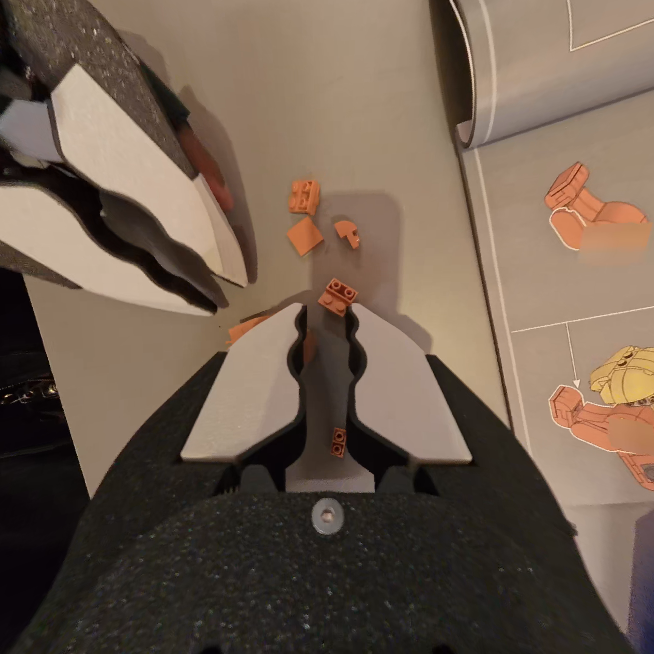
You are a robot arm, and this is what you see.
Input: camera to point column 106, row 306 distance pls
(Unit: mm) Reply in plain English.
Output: The z-distance from the camera to point column 106, row 306 is 190 mm.
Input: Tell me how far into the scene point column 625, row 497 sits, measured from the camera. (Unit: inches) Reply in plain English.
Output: In camera coordinates, point column 625, row 497 has a depth of 5.3 in.
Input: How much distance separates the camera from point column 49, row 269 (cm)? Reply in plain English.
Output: The camera sees point column 49, row 269 at a depth of 11.1 cm.
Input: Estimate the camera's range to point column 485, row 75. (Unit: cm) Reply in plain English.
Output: The depth of point column 485, row 75 is 10.1 cm.
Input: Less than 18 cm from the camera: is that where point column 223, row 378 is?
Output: yep
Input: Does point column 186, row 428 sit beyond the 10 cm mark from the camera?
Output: nope
